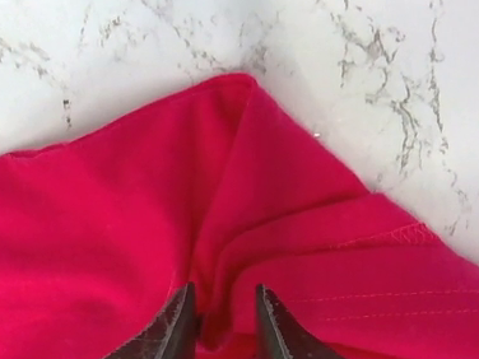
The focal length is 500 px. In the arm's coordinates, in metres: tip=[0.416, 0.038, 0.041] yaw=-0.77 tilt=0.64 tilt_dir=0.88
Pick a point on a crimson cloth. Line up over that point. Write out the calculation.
Crimson cloth: at (1, 271)
Going straight down, the gripper lands at: (228, 281)
Error right in the image ≈ -0.080 m
Error up in the image ≈ 0.001 m
Image right, in the arm's axes = (cos(yaw), sin(yaw)) = (cos(-0.77), sin(-0.77)) = (0.718, -0.696)
Image up, in the arm's axes = (-sin(yaw), cos(yaw)) = (0.696, 0.718)
Move = error right × image right + error up × image up = -0.080 × (0.718, -0.696) + 0.001 × (0.696, 0.718) = (-0.057, 0.056) m
New position = tip + move = (0.416, 0.038) + (-0.057, 0.056) = (0.359, 0.094) m
Distance to move = √((-0.057)² + 0.056²) = 0.080 m
Lined up to begin with (within 0.02 m)? 0.080 ≥ 0.02, so no
